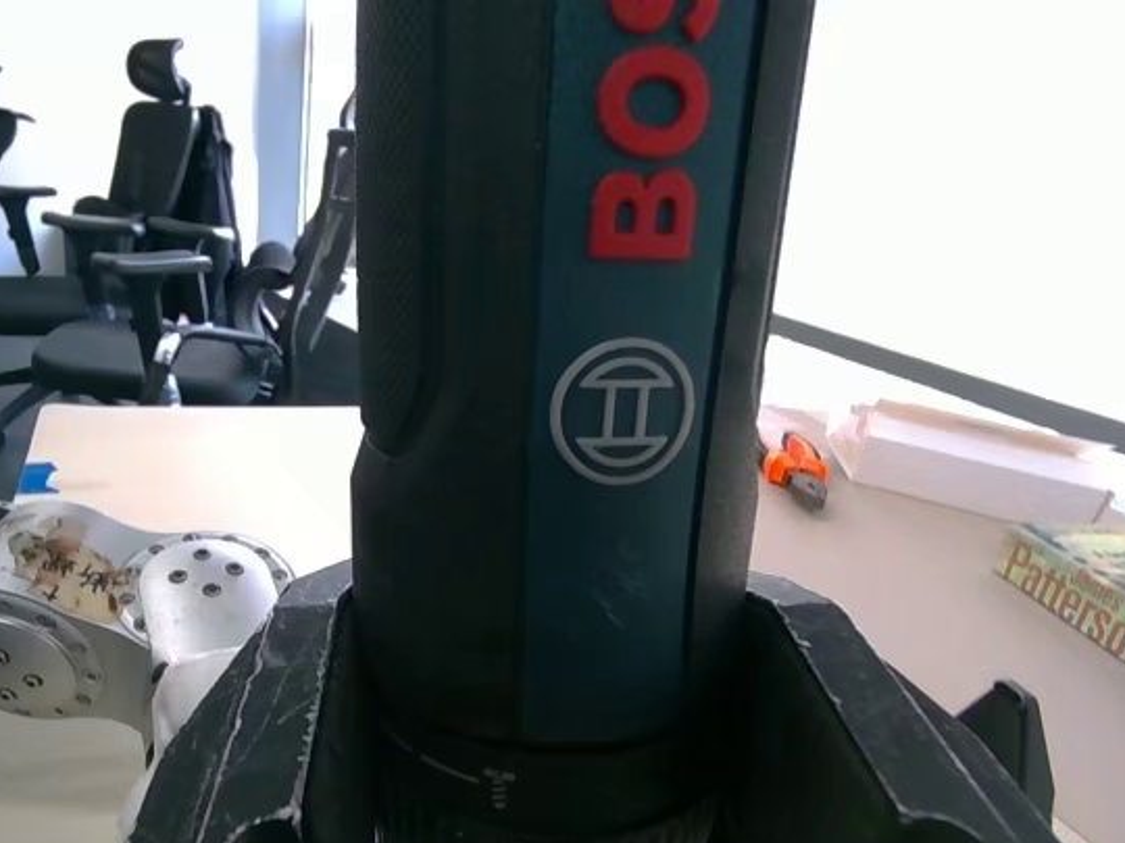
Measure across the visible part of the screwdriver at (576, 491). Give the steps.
Real size ~ 3.5 cm
Endpoints: (353, 488), (755, 494)
Size in pixels = sqrt((755 - 353)**2 + (494 - 488)**2) = 402 px
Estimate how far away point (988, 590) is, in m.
0.514
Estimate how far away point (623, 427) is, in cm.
6.3
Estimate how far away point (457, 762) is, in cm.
7.3
